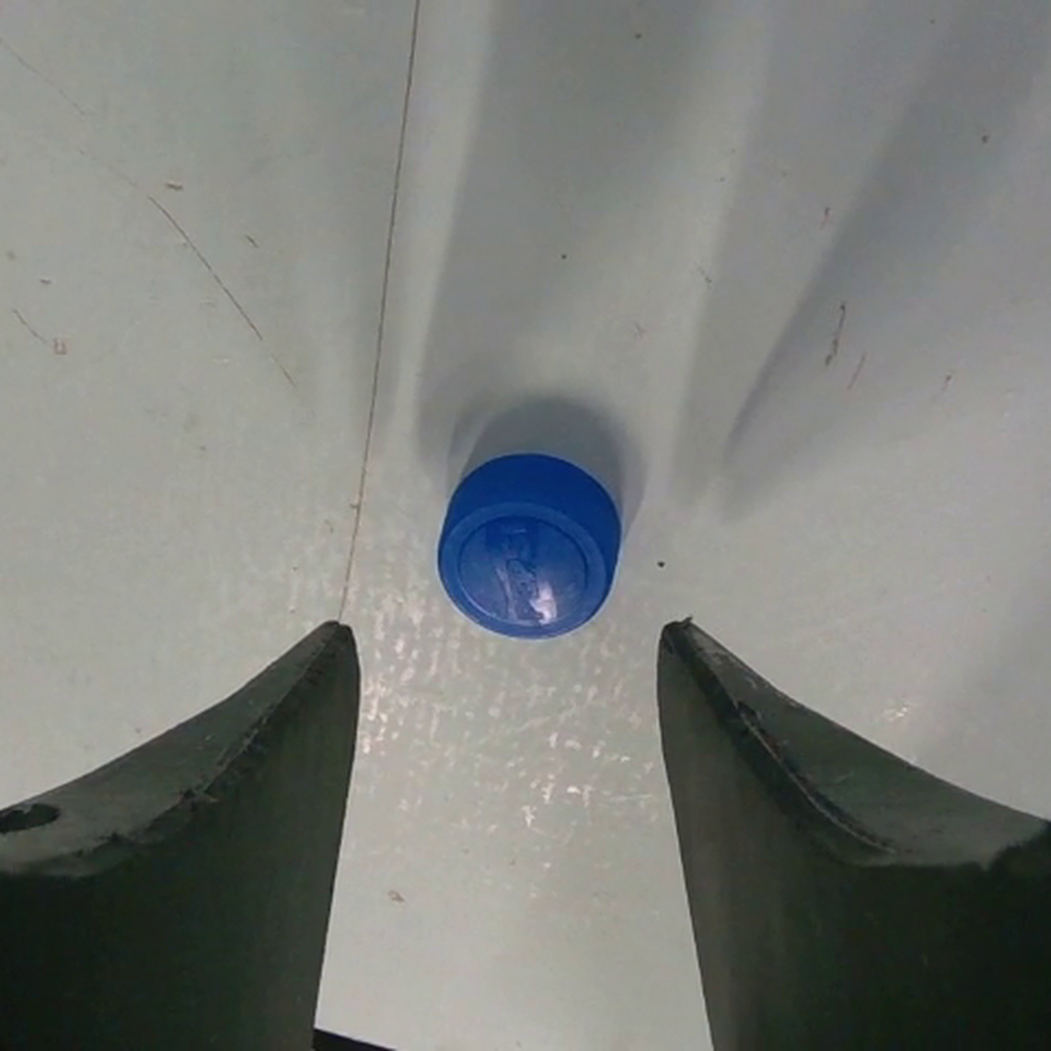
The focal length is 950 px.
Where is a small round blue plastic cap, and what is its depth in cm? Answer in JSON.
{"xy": [530, 524], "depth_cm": 14.7}
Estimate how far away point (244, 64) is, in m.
0.130
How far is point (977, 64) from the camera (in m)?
0.117
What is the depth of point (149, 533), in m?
0.177
